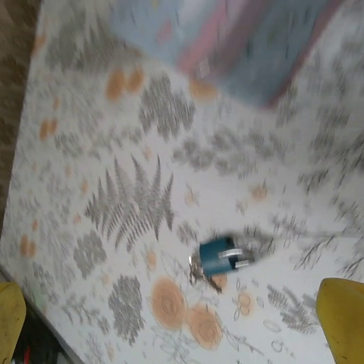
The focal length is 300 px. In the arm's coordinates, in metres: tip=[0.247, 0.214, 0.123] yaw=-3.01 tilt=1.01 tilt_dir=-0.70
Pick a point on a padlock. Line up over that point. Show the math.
Padlock: pixel (220, 256)
Spot straight below the gripper: (313, 274)
Gap right in the image: about -0.055 m
Gap up in the image: about 0.011 m
Image right, in the arm's axes = (cos(yaw), sin(yaw)) = (cos(-3.01), sin(-3.01)) = (-0.991, -0.131)
Image up, in the arm's axes = (-sin(yaw), cos(yaw)) = (0.131, -0.991)
Move = gap right * image right + gap up * image up = -0.055 * (-0.991, -0.131) + 0.011 * (0.131, -0.991) = (0.056, -0.004) m
Target = tip + move = (0.247, 0.214) + (0.056, -0.004) = (0.303, 0.210) m
Distance to move = sqrt(0.056^2 + (-0.004)^2) = 0.056 m
Already lined up (within 0.02 m)? 0.056 >= 0.02, so no
